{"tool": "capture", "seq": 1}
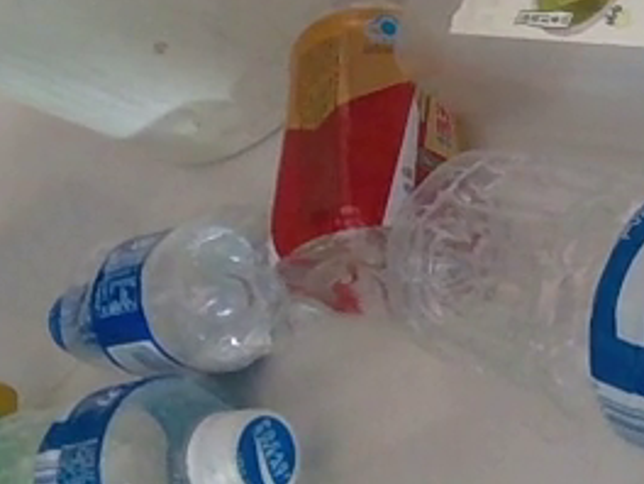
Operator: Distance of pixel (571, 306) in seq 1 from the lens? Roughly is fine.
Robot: ~21 cm
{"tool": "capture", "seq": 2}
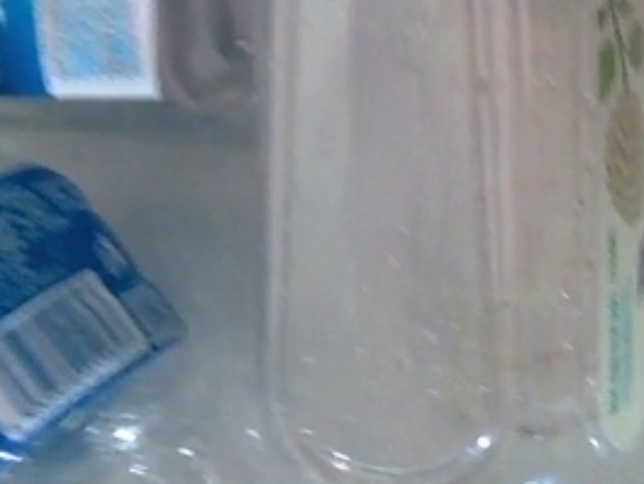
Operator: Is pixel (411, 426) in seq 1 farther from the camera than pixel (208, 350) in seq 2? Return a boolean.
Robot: True
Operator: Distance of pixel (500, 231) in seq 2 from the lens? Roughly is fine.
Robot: ~14 cm
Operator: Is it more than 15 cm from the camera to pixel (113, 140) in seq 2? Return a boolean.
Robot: True
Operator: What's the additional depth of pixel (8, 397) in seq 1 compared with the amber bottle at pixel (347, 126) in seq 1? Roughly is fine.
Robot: ~16 cm
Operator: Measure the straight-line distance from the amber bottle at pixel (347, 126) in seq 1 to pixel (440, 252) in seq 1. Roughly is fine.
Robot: ~7 cm
